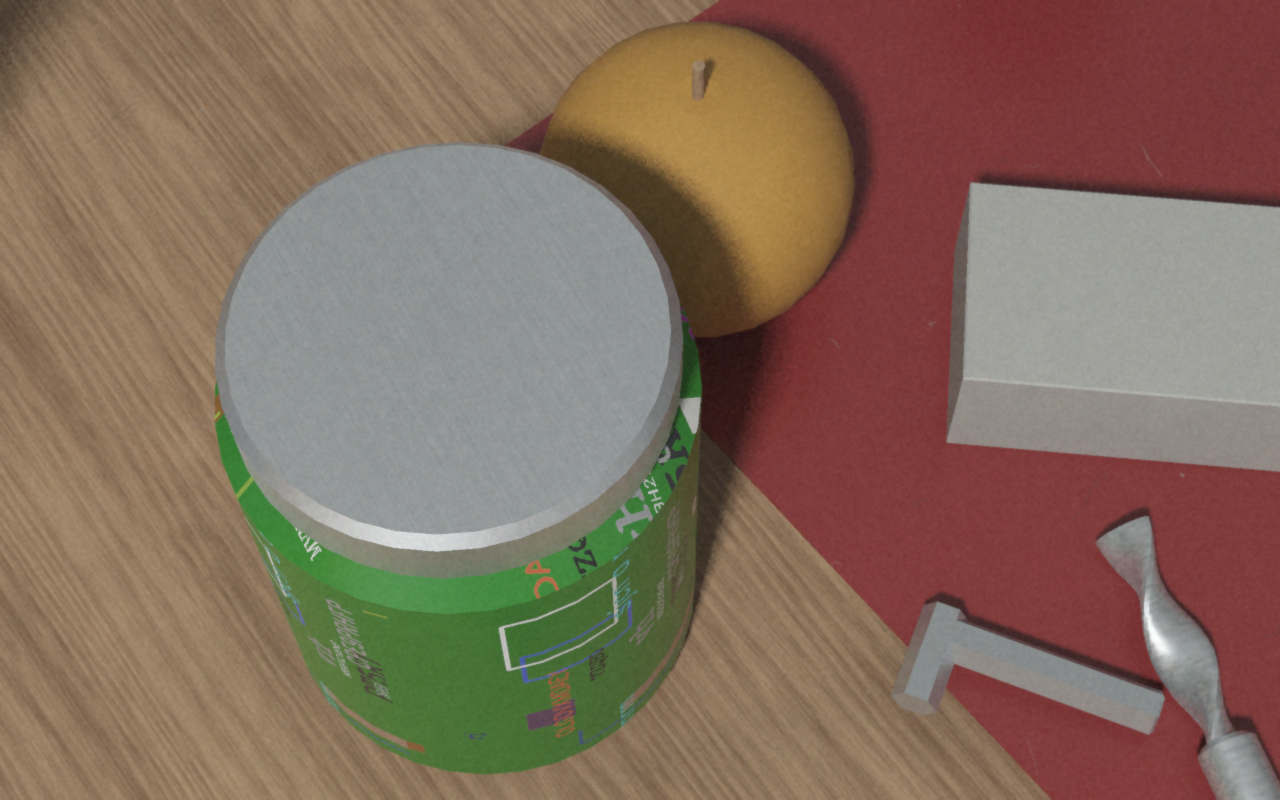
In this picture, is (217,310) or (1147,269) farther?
(217,310)

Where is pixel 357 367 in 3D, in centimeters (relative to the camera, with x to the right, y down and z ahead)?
(-4.6, -0.5, 35.4)

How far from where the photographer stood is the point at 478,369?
0.353m

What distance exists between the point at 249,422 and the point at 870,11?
0.235 metres

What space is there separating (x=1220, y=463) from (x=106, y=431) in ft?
0.800

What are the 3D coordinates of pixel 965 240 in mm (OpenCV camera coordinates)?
(71, -35, 466)

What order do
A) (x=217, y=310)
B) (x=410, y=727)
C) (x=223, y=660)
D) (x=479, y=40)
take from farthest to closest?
(x=479, y=40) > (x=217, y=310) > (x=223, y=660) > (x=410, y=727)

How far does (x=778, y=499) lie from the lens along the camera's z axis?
0.464 metres

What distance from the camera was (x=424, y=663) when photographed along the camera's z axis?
377 millimetres

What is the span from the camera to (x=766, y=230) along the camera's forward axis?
437mm

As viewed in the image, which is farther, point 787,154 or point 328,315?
point 787,154

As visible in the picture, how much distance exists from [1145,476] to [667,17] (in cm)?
16.2

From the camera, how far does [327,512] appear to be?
34.2 centimetres

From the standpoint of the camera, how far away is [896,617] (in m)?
0.452

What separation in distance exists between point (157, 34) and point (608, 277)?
210 mm

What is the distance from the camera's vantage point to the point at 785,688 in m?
0.445

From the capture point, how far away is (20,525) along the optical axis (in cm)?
46.4
